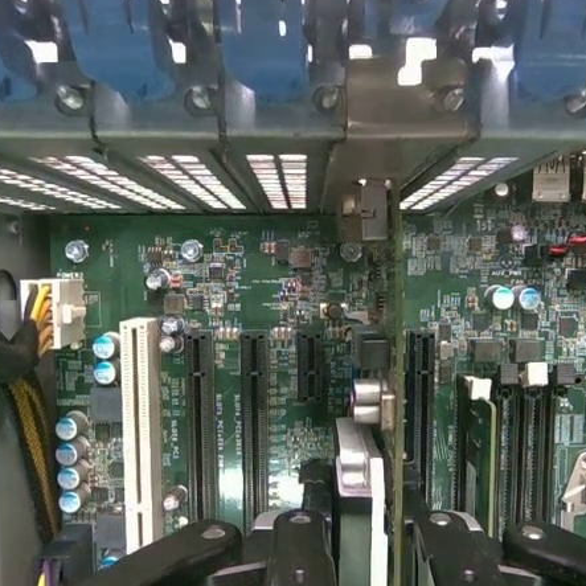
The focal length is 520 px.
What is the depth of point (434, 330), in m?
0.20
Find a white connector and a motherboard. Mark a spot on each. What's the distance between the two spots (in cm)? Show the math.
White connector: at (68, 290), depth ~ 17.7 cm
Motherboard: at (578, 393), depth ~ 20.1 cm
Offset across the image ~ 19.0 cm
Depth offset = 20.1 - 17.7 = 2.4 cm
Total distance = sqrt(offset across the image**2 + depth offset**2) = sqrt(19.0**2 + 2.4**2) = 19.2 cm
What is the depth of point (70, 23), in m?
0.07
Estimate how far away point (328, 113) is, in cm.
8.5
